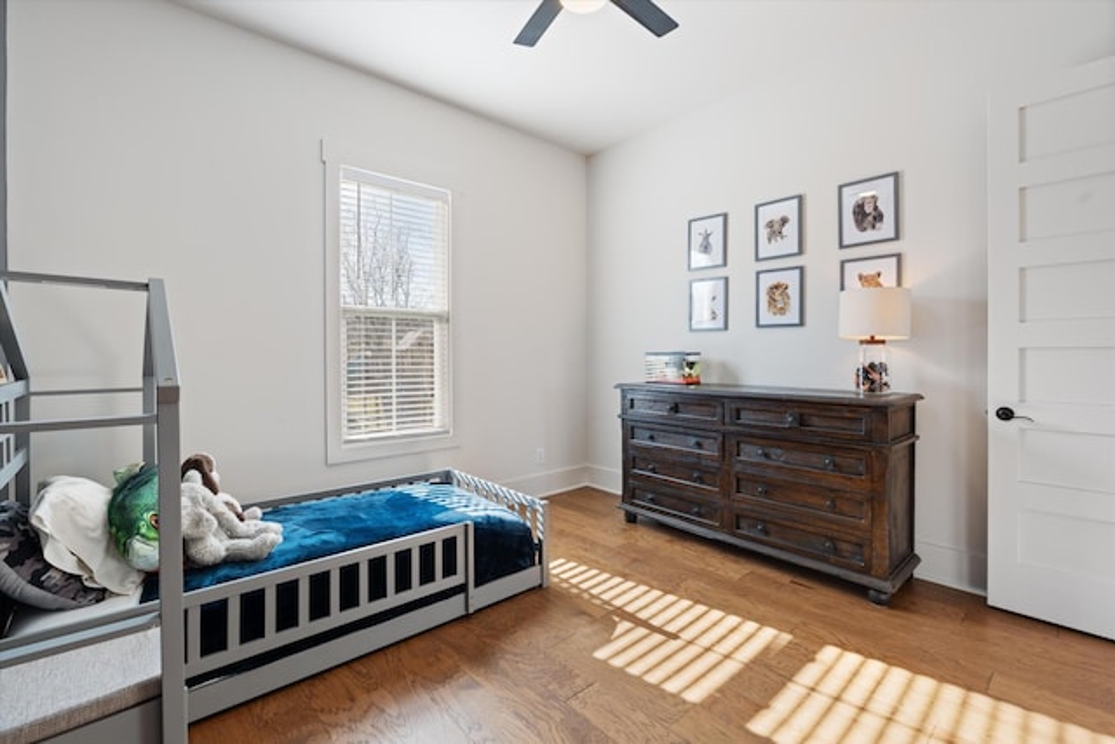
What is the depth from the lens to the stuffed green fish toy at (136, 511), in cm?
166.9
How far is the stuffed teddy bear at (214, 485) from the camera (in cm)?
216.4
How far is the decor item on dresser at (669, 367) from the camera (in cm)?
345.7
